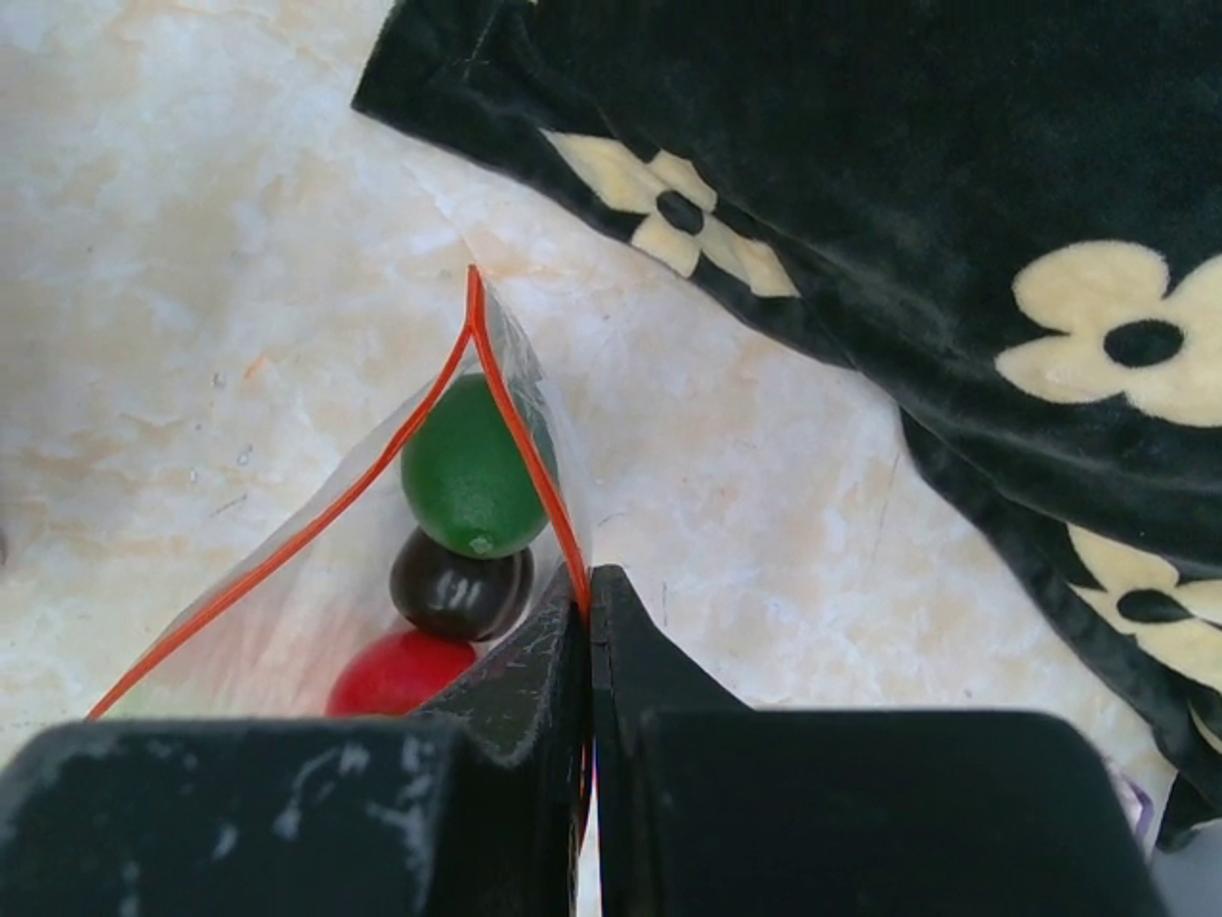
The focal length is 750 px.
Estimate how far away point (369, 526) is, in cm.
37.3
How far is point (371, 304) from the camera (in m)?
0.377
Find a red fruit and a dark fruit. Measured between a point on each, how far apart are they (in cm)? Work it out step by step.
Red fruit: at (401, 669), depth ≈ 31.4 cm
Dark fruit: at (455, 597), depth ≈ 30.7 cm
Gap in the image plane ≈ 4.0 cm
Depth gap = 31.4 - 30.7 = 0.7 cm
Total distance = √(gap in the image plane² + depth gap²) = √(4.0² + 0.7²) = 4.1 cm
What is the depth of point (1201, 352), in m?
0.278
